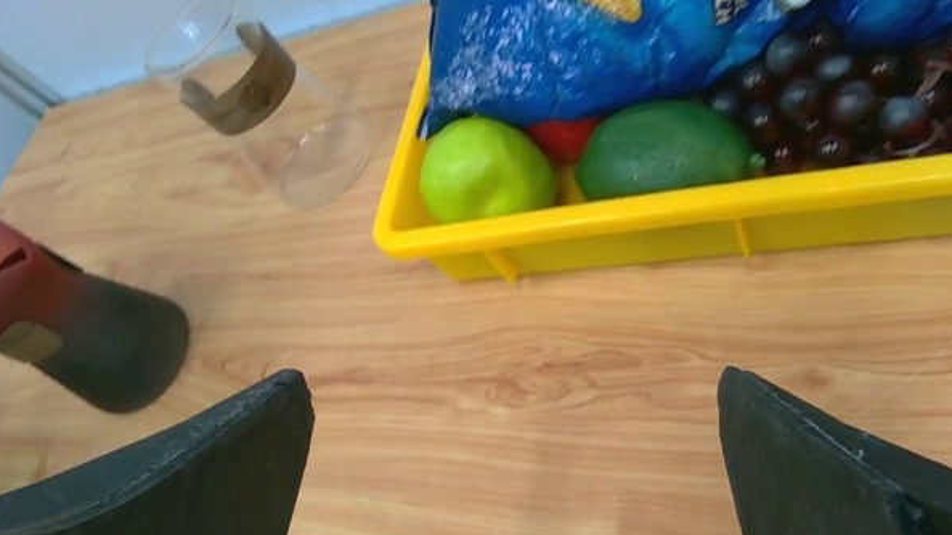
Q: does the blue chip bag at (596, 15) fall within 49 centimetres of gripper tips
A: Yes.
